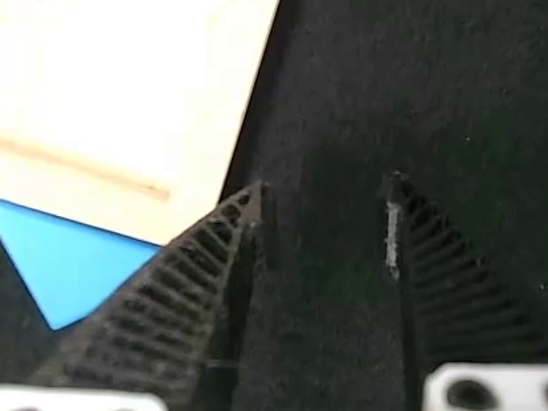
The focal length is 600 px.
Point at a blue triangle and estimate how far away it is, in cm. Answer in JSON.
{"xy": [68, 263], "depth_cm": 13.8}
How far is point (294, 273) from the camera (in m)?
0.148
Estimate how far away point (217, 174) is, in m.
0.137
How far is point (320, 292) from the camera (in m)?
0.149
